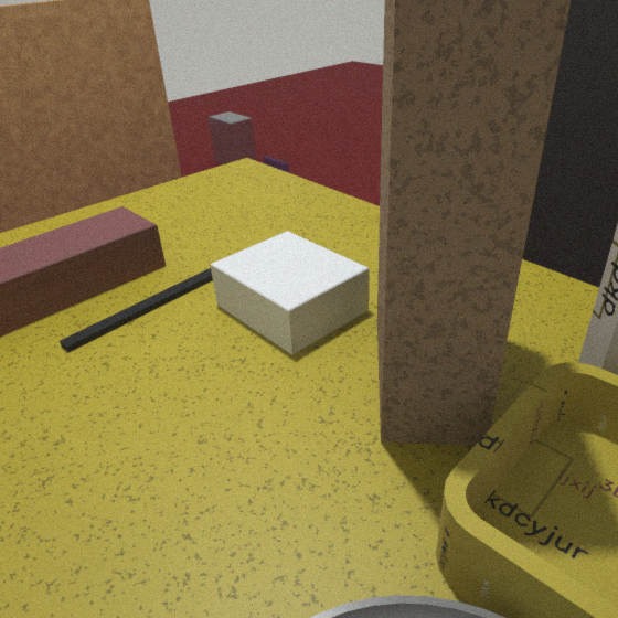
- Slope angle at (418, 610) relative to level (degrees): 56
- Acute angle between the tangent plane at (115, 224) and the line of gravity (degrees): 90
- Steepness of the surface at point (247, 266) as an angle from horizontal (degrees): 0
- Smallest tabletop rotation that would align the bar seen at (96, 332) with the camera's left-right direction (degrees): 46
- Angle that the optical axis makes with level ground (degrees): 34
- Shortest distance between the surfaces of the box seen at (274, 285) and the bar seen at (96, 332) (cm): 3
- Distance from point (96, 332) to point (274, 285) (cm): 13
